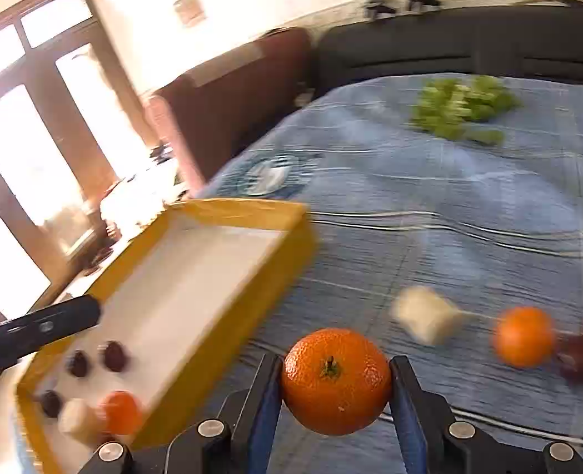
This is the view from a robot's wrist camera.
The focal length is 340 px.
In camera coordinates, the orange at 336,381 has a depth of 9.0 cm.
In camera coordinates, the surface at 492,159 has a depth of 28.6 cm.
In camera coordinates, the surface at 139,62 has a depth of 272.2 cm.
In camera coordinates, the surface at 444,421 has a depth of 6.7 cm.
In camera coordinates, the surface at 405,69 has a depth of 129.8 cm.
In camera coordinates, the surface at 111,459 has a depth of 5.5 cm.
